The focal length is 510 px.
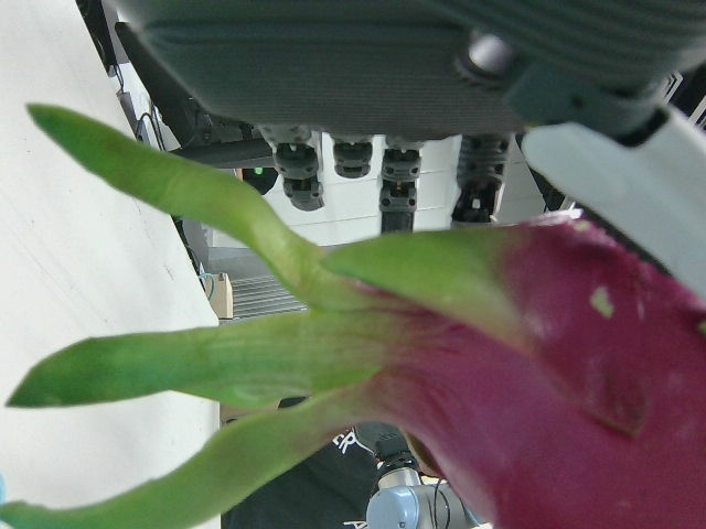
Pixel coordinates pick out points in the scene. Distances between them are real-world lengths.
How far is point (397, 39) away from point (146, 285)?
88.0 cm

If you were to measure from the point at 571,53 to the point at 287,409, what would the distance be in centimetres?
10.0

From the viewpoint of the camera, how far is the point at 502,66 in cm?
7.6

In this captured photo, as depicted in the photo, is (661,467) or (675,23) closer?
(675,23)

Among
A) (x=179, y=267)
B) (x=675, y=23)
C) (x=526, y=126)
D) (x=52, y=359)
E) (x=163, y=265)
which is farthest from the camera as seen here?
(x=179, y=267)

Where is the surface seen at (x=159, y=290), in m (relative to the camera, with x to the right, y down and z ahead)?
(-0.362, 0.052, 0.944)

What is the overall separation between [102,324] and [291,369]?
0.632 meters

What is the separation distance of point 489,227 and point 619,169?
36mm

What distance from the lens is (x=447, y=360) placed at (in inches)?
4.35

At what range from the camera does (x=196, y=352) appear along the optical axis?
0.447 ft

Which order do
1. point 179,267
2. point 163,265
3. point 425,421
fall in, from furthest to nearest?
1. point 179,267
2. point 163,265
3. point 425,421

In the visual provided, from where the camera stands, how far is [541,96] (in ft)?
0.244

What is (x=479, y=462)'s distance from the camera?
0.103 metres

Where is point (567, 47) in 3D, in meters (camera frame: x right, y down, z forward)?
(0.027, -0.027, 0.065)

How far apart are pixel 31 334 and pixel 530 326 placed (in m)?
0.534

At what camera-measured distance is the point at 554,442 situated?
3.78 inches

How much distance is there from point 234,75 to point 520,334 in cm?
7.0

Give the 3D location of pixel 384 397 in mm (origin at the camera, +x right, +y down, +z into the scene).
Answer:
(7, 31, 117)

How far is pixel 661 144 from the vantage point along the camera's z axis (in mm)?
72

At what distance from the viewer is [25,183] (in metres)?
0.523

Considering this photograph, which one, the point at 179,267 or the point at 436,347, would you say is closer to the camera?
the point at 436,347

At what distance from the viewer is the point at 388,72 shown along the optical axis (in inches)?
3.16

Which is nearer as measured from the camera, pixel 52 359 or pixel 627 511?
pixel 627 511
